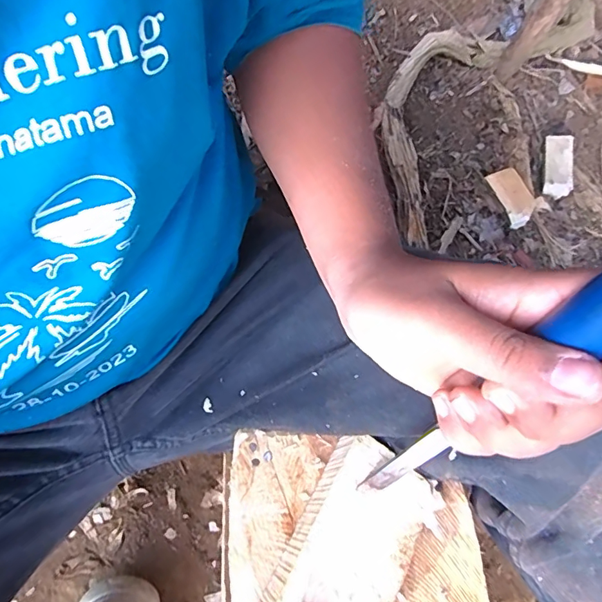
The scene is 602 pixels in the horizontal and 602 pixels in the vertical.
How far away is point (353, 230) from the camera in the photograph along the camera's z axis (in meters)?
0.240

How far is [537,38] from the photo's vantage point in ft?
2.287

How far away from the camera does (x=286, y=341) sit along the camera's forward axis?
0.317 metres

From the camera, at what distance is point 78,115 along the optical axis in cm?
16.1

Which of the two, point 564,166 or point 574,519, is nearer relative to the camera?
point 574,519

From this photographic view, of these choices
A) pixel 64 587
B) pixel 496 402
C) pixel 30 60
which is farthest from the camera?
pixel 64 587

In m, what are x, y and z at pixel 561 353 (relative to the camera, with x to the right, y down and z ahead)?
(0.093, 0.019, 0.164)

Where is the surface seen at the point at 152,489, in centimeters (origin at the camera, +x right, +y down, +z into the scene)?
(-16.7, 21.1, 51.5)

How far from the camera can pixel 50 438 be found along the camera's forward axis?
0.298 metres

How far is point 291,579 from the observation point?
0.268m

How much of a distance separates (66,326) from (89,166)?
79mm

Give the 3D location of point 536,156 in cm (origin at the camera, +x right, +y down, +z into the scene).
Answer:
(37.8, -23.3, 73.2)

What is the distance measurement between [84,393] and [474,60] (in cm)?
76.2

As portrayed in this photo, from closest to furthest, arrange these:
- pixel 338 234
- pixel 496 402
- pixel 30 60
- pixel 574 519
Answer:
pixel 30 60
pixel 496 402
pixel 338 234
pixel 574 519

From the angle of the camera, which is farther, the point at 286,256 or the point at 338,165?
the point at 286,256

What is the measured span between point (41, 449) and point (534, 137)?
2.607ft

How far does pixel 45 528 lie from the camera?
31.9 centimetres

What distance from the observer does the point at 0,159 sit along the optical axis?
6.48 inches

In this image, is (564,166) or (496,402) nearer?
(496,402)

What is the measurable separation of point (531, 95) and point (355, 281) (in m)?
0.741

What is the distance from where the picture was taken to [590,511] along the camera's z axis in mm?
279

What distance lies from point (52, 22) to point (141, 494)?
1.586 ft

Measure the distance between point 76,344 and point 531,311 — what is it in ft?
0.695
